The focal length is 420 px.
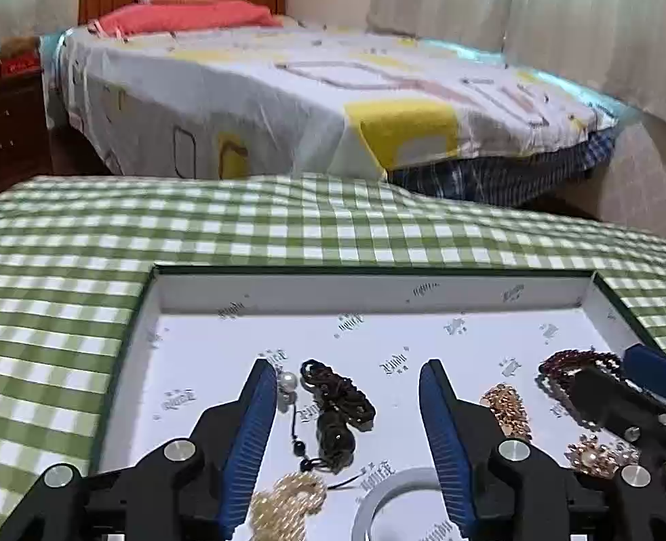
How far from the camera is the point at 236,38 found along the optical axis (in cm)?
126.8

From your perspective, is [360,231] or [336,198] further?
[336,198]

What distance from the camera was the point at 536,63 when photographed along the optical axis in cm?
142.5

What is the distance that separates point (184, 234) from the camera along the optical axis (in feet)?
1.098

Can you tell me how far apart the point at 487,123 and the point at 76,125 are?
61.60 inches

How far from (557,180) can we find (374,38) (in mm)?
1011

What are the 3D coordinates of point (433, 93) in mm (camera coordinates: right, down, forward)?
(169, -302, 653)

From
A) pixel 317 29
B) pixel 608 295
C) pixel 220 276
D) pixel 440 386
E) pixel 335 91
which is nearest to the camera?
pixel 440 386

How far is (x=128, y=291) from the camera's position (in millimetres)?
271

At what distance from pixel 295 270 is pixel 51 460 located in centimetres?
18.3

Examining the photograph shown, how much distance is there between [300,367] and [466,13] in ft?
6.093

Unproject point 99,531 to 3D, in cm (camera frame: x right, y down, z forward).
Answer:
(-4.8, 5.3, 6.3)

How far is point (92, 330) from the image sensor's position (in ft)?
0.776

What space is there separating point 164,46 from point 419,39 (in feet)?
4.099

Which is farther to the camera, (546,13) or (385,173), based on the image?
(546,13)

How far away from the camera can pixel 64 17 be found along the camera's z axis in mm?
1490

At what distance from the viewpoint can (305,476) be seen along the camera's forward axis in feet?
0.554

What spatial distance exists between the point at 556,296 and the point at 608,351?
62 mm

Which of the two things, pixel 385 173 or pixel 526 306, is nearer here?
pixel 526 306

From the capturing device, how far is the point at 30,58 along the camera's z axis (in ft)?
4.410

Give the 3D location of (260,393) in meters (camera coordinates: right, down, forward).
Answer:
(-0.019, 0.032, 0.105)

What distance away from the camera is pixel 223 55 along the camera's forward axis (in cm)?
77.3

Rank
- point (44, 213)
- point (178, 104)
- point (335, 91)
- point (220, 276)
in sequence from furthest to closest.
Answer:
point (178, 104)
point (335, 91)
point (44, 213)
point (220, 276)
